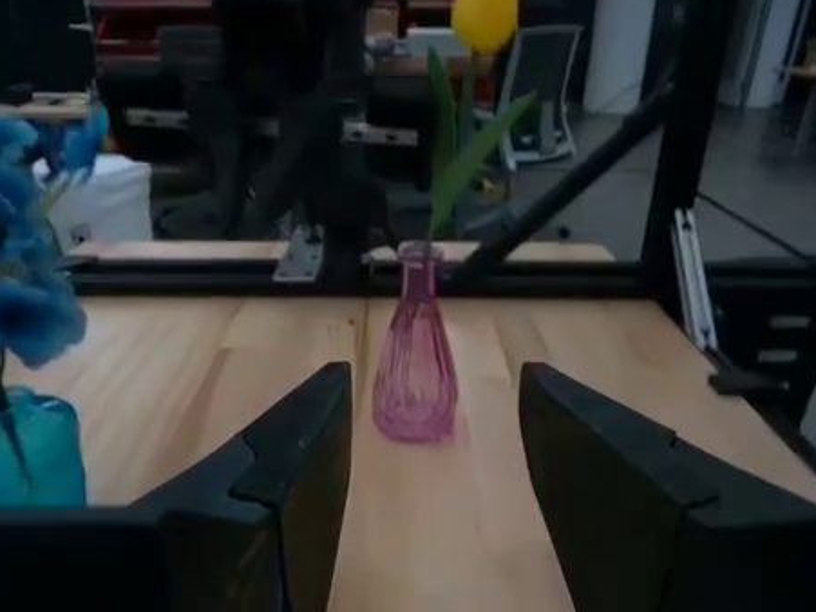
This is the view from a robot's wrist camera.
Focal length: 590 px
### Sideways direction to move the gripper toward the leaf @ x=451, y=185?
right

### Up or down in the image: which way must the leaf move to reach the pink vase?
down

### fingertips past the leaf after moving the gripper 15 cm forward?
no

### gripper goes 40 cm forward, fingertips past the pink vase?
yes

